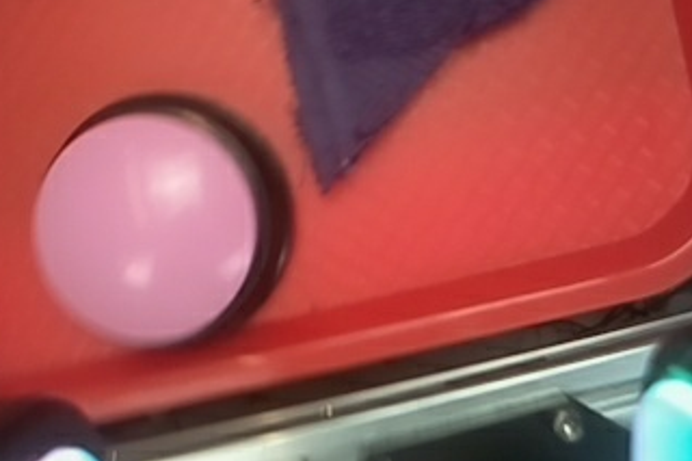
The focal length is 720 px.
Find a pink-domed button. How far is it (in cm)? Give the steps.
Location: (161, 217)
Edges: (35, 221), (288, 221)
Apparent size = 288 - 35 = 253 px
Actual size ~ 7.9 cm
Depth = focal length * actual size / apparent size = 720 * 7.9 / 253 = 22.5 cm
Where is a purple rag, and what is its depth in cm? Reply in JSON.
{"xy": [381, 5], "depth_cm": 23.8}
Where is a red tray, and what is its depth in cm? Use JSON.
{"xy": [574, 167], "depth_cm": 24.8}
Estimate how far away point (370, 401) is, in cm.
24.1
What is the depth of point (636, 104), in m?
0.248
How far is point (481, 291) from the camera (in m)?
0.244
